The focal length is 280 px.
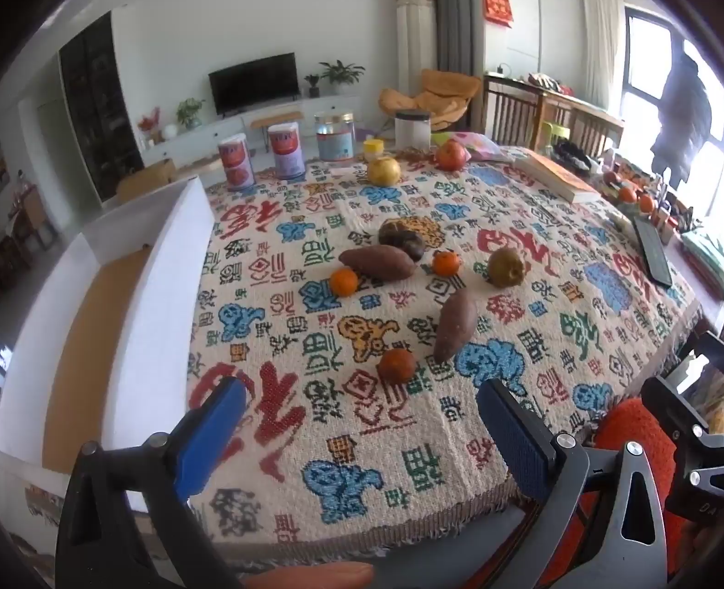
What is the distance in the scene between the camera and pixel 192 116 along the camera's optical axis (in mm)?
2050

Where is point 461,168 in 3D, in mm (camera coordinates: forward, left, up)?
(547, -216, 275)

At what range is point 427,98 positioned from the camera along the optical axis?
1961mm

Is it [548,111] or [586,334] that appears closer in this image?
[586,334]

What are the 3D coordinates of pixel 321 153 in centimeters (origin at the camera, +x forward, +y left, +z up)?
(57.6, 8.9, 31.5)

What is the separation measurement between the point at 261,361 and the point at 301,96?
2931 millimetres

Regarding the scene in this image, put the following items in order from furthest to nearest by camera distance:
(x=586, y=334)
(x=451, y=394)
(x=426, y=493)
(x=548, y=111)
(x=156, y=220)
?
(x=548, y=111) > (x=156, y=220) > (x=586, y=334) > (x=451, y=394) > (x=426, y=493)

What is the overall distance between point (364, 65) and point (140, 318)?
3.098 meters

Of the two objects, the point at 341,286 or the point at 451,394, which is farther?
the point at 341,286

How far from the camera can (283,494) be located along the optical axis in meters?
0.178

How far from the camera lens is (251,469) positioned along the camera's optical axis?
193mm

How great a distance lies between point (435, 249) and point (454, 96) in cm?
229.9

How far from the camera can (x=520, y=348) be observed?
258mm

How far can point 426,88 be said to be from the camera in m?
1.997

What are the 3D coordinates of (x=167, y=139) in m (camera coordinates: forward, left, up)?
(2.065, 1.977, 1.590)

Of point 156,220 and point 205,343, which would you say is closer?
point 205,343

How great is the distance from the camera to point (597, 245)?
0.375 metres

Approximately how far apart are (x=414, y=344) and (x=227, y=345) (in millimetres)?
199

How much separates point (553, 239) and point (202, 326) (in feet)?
1.735

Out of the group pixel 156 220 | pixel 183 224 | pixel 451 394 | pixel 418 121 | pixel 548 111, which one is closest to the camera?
pixel 451 394

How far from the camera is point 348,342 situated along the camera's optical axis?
0.917 ft

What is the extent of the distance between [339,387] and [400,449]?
79 millimetres

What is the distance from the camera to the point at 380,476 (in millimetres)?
189
